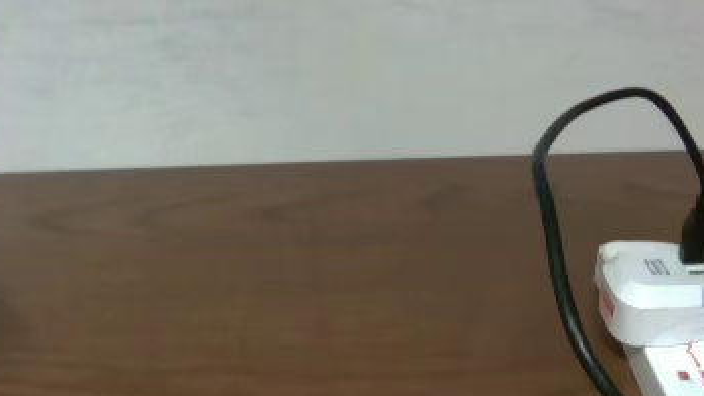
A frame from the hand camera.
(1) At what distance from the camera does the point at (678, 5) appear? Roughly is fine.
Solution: The point at (678, 5) appears at a camera distance of 0.54 meters.
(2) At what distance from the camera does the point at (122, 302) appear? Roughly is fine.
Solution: The point at (122, 302) appears at a camera distance of 0.45 meters.
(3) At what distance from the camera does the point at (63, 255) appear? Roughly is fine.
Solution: The point at (63, 255) appears at a camera distance of 0.52 meters.
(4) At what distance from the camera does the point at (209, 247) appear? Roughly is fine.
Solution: The point at (209, 247) appears at a camera distance of 0.51 meters.
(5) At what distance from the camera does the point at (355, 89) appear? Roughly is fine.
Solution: The point at (355, 89) appears at a camera distance of 0.60 meters.
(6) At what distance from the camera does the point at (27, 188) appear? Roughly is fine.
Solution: The point at (27, 188) appears at a camera distance of 0.64 meters.
